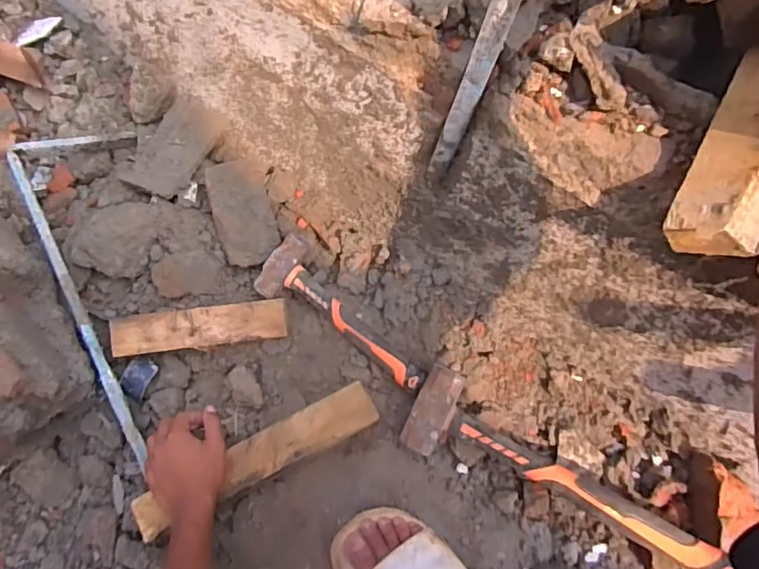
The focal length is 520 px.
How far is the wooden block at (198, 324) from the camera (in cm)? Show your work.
Edge pixels: (109, 339), (286, 319)
Physical size parallel to the image plane ≈ 26.3 cm
Apparent size = √((286 − 109)² + (339 − 319)²) = 178 px
Depth = focal length × physical size / apparent size = 520 × 26.3 / 178 = 76.8 cm
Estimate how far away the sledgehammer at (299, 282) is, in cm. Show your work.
Edge pixels: (273, 250), (414, 391)
Physical size parallel to the image plane ≈ 28.7 cm
Apparent size = √((414 − 273)² + (391 − 250)²) = 199 px
Depth = focal length × physical size / apparent size = 520 × 28.7 / 199 = 75.0 cm
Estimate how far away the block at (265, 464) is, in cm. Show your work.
Edge pixels: (135, 523), (372, 400)
Physical size parallel to the image plane ≈ 34.0 cm
Apparent size = √((372 − 135)² + (523 − 400)²) = 267 px
Depth = focal length × physical size / apparent size = 520 × 34.0 / 267 = 66.2 cm
